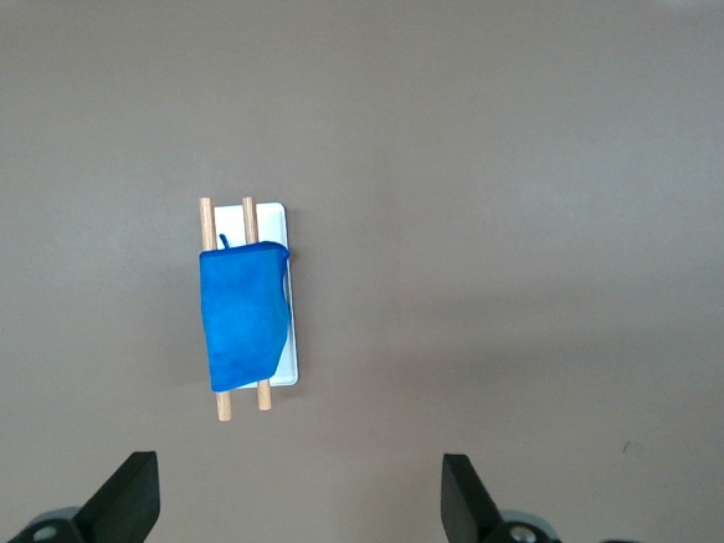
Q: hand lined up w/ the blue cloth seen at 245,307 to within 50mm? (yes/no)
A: No.
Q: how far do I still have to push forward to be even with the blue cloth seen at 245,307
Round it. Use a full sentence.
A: In the pointing direction, the distance still to close between the jaws and the blue cloth seen at 245,307 is 37cm.
